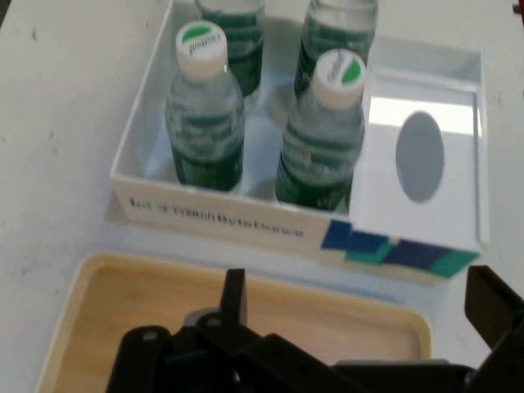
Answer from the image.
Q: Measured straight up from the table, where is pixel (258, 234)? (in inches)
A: 0.9
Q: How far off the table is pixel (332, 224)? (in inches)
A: 2.7
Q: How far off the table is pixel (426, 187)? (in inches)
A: 2.7
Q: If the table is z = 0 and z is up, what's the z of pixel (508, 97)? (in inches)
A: 0.0
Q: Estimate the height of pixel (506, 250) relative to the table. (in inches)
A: 0.0
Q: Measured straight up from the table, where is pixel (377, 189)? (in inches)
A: 2.8
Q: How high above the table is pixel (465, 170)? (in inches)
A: 2.6
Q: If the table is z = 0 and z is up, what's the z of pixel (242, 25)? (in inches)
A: 4.9
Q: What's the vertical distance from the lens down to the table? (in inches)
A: 16.9
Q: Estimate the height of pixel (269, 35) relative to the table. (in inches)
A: 2.1
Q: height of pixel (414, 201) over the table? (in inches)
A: 2.7
